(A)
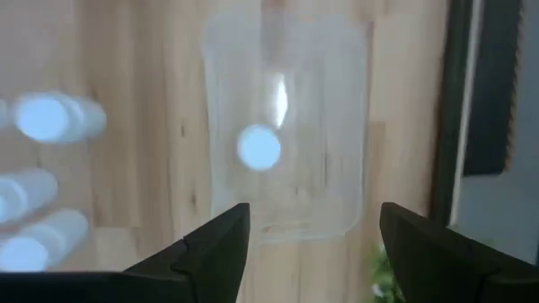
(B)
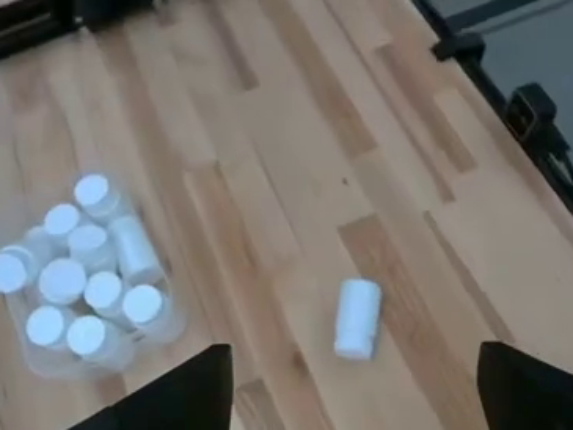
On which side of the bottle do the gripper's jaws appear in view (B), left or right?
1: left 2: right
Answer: 2
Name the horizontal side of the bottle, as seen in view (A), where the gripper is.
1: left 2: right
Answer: 2
